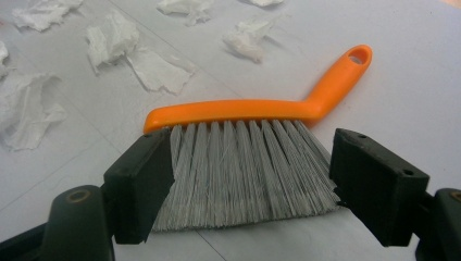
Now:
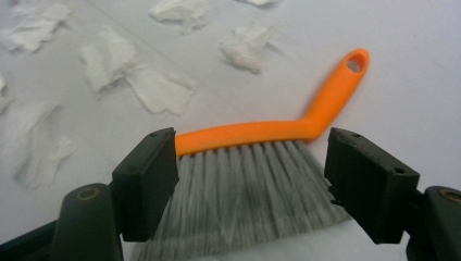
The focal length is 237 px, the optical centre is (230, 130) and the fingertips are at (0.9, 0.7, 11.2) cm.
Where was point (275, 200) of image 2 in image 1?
[270, 178]
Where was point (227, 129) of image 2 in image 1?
[223, 105]
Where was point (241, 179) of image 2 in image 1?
[235, 154]
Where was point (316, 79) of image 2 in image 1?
[318, 71]
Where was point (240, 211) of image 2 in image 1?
[232, 186]
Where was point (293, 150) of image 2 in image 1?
[291, 130]
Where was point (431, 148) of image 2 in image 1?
[441, 143]
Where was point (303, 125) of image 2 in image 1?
[304, 107]
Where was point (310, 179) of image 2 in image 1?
[310, 161]
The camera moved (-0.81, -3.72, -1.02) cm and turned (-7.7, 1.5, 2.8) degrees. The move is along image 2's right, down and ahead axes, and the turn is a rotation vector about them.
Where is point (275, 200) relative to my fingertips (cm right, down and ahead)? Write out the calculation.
Match in image 1: (270, 178)
Lens distortion: small
With the camera's turn undone = (270, 178) rotated by (7.7, -1.5, -2.8) degrees = (264, 144)
Shift in y = 144 - 200 = -56 px
Pixels from centre = 144 - 130 = 14 px
Depth = (focal length × move down - pixels from centre × move ahead) / shift = (237 × (-3.72) - 14 × (-1.02)) / (-56) = (-881.64 - (-14.28)) / (-56) = -867.36 / (-56) = 15.5 cm
Right of the camera = (x - centre x) × depth / focal length = (275 - 230) × 15.5 / 237 = 2.9 cm
Down from the camera = (y - centre y) × depth / focal length = (200 - 130) × 15.5 / 237 = 4.6 cm
Offset = (right, down, depth) - fingertips = (2.9, 4.6, 15.5) - (0.9, 0.7, 11.2) = (2.0, 3.9, 4.3) cm
Between the fingers? no
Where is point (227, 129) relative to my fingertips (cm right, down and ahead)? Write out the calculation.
Match in image 1: (223, 105)
Lens distortion: small
With the camera's turn undone = (223, 105) rotated by (7.7, -1.5, -2.8) degrees = (215, 73)
Shift in y = 73 - 129 = -56 px
Pixels from centre = 73 - 130 = -57 px
Depth = (focal length × move down - pixels from centre × move ahead) / shift = (237 × (-3.72) - (-57) × (-1.02)) / (-56) = (-881.64 - 58.14) / (-56) = -939.78 / (-56) = 16.8 cm
Right of the camera = (x - centre x) × depth / focal length = (227 - 230) × 16.8 / 237 = -0.2 cm
Down from the camera = (y - centre y) × depth / focal length = (129 - 130) × 16.8 / 237 = -0.1 cm
Offset = (right, down, depth) - fingertips = (-0.2, -0.1, 16.8) - (0.9, 0.7, 11.2) = (-1.1, -0.8, 5.6) cm
Between the fingers? no
